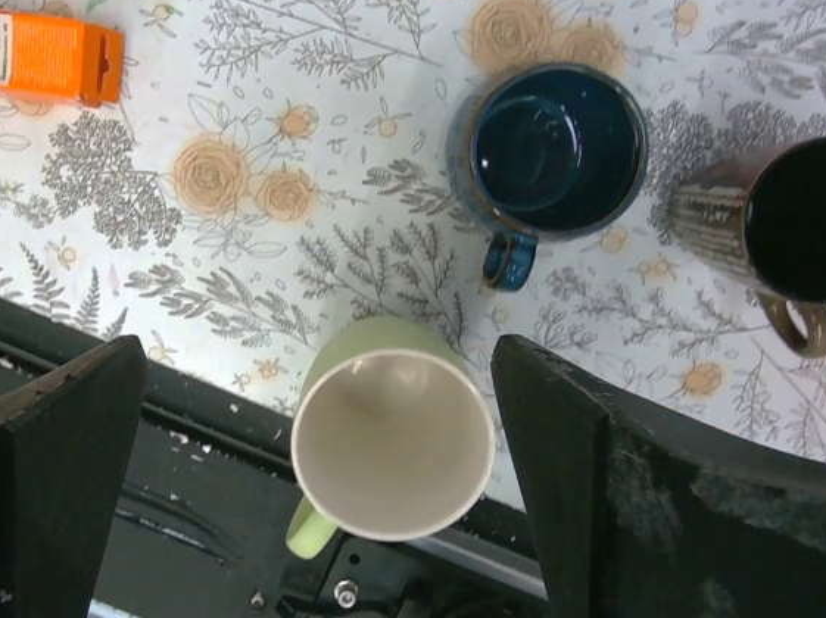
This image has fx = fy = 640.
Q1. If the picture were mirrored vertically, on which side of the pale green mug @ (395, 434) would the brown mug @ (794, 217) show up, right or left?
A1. right

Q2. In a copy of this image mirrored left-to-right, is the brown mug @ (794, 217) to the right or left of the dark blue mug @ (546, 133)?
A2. left

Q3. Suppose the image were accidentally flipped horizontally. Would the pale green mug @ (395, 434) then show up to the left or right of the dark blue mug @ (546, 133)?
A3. right

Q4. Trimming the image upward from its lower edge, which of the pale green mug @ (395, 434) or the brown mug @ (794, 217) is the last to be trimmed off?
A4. the brown mug

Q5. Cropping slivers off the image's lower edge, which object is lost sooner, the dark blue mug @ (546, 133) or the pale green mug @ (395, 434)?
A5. the pale green mug

